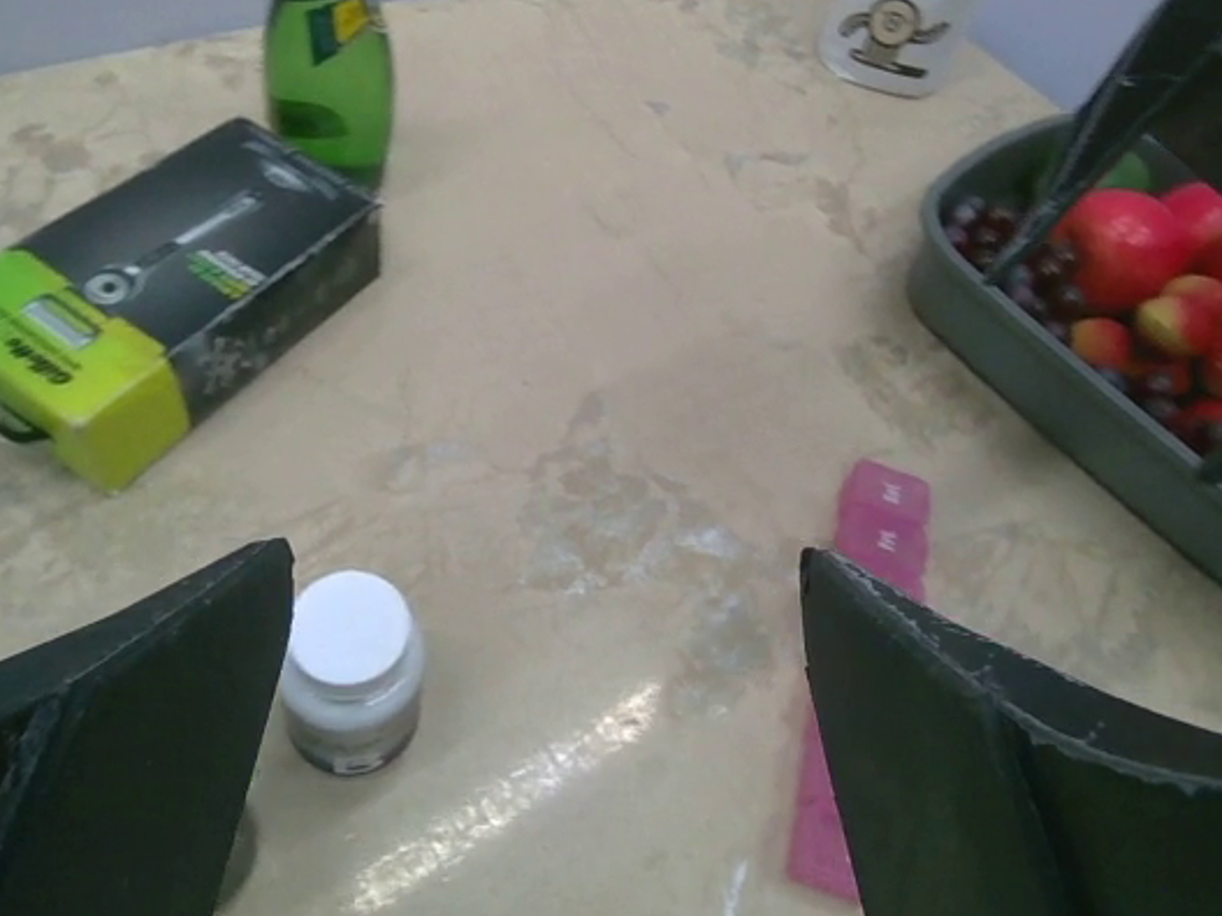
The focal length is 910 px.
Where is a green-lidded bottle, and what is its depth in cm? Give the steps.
Pixel: (328, 49)
Opposite edges: (267, 22), (383, 22)
Apparent size = 383 - 267 = 116 px
Real size ≈ 5.5 cm
Distance from the camera = focal length × real size / apparent size = 910 × 5.5 / 116 = 43.1 cm
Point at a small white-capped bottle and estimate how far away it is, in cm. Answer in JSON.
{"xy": [353, 664], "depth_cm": 27.8}
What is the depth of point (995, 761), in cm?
7.7
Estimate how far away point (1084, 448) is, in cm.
49.1
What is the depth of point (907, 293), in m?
0.56
